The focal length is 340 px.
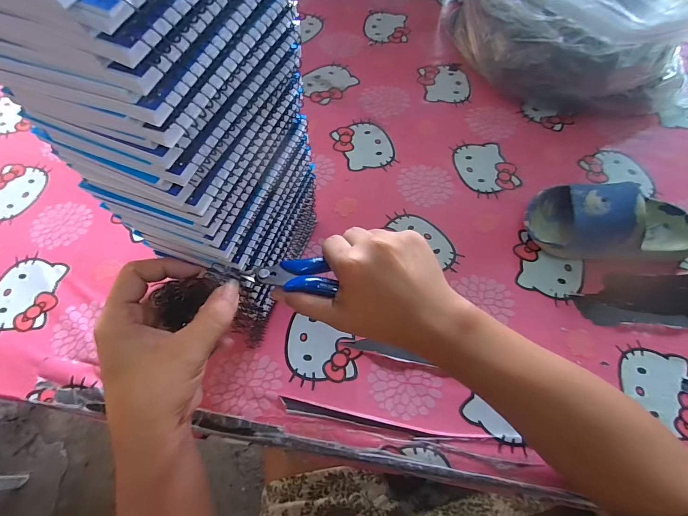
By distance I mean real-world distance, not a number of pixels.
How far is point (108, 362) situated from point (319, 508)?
31.6 cm

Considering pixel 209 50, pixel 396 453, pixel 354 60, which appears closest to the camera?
pixel 209 50

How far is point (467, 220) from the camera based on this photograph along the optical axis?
15.59 inches

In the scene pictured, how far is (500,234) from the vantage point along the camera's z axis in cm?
38.3

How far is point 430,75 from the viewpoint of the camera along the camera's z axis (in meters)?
0.51

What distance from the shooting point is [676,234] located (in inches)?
13.82

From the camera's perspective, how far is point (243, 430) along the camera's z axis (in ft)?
1.00

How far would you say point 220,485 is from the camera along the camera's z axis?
40.41 inches

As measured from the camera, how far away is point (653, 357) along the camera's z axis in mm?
313

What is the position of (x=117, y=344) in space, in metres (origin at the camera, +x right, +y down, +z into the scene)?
(-0.136, 0.052, 0.211)

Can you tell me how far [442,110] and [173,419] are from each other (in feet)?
1.54

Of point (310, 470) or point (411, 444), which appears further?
point (310, 470)

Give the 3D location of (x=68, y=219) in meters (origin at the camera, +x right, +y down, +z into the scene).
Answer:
(-0.318, -0.044, 0.410)

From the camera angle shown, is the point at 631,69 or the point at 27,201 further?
the point at 27,201

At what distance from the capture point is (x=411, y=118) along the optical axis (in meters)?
0.47

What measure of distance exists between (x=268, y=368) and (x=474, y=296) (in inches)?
8.73

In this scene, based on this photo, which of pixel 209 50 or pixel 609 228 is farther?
pixel 609 228

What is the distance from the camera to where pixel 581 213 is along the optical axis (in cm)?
34.4

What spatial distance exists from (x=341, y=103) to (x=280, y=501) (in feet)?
1.71

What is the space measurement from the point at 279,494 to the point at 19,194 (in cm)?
48.4

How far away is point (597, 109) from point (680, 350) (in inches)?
12.40

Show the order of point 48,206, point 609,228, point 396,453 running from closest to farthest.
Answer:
point 396,453
point 609,228
point 48,206

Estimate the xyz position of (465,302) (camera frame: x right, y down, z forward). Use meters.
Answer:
(0.084, 0.031, 0.232)
